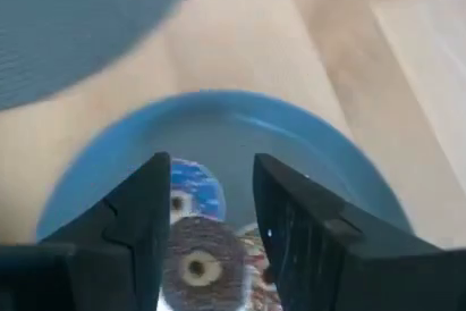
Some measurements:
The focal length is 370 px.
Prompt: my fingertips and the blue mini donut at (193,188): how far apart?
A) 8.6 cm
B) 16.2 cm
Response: A) 8.6 cm

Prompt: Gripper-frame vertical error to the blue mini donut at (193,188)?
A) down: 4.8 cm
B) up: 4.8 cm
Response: A) down: 4.8 cm

